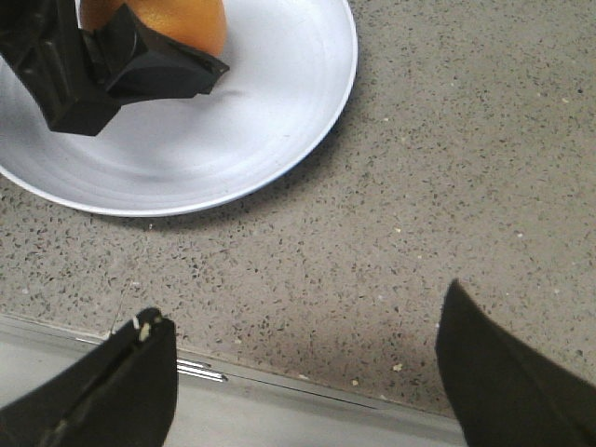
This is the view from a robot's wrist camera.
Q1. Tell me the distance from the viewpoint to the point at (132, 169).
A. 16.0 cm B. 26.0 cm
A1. B. 26.0 cm

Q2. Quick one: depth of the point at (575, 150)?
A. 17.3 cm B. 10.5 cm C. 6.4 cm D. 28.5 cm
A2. D. 28.5 cm

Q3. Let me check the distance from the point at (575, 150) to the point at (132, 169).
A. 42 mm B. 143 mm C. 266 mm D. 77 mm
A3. C. 266 mm

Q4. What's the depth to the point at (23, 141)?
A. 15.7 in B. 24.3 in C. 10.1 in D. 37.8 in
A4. C. 10.1 in

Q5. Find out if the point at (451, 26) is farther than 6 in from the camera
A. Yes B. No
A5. A. Yes

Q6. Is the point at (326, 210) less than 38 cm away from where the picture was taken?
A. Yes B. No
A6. A. Yes

